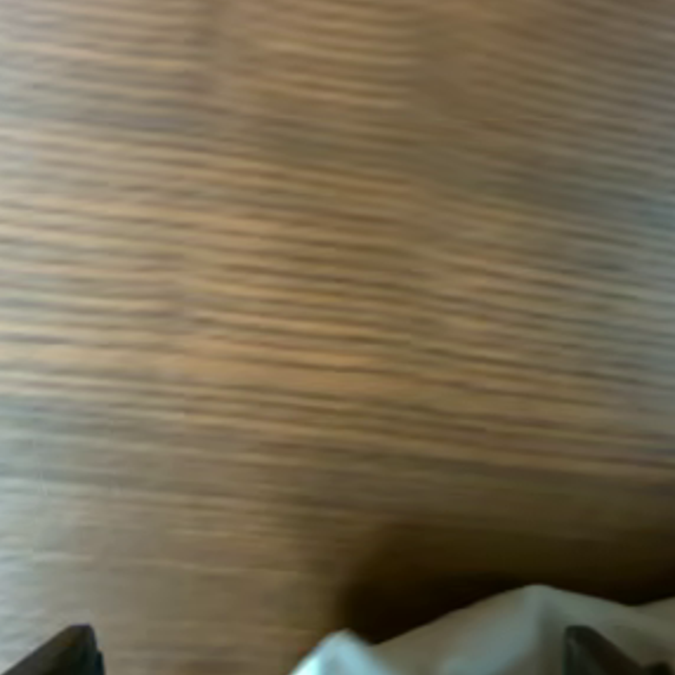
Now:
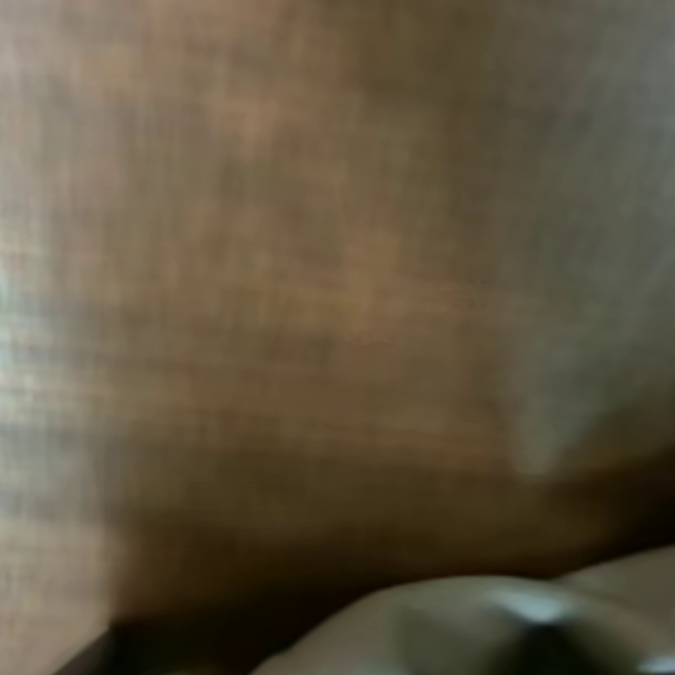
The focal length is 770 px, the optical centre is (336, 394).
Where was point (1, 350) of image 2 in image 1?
[182, 667]
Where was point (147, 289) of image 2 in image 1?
[242, 640]
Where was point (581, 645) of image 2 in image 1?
on the gripper
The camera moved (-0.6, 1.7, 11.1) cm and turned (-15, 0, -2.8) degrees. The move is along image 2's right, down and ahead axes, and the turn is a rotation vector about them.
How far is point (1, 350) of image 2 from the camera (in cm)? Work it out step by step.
Same point in image 1: (182, 667)
Lens distortion: small
With the camera's turn undone = (182, 667) rotated by (15, 0, 2.8) degrees = (183, 448)
Parallax in x = 183 - 1 = 182 px
Pixels from centre = 183 - 336 = -153 px
Depth = (focal length * move right - pixels from centre * move ahead) / parallax = (770 * (-0.6) - (-153) * 11.1) / 182 = (-462 - (-1698.3)) / 182 = 1236.3 / 182 = 6.8 cm
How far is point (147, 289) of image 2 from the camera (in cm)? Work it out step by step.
Same point in image 1: (242, 640)
Lens distortion: small
With the camera's turn undone = (242, 640) rotated by (15, 0, 2.8) degrees = (240, 426)
Parallax in y = 426 - 289 = 137 px
Pixels from centre = 426 - 394 = 32 px
Depth = (focal length * move down - pixels from centre * move ahead) / parallax = (770 * 1.7 - 32 * 11.1) / 137 = (1309 - 355.2) / 137 = 953.8 / 137 = 7.0 cm
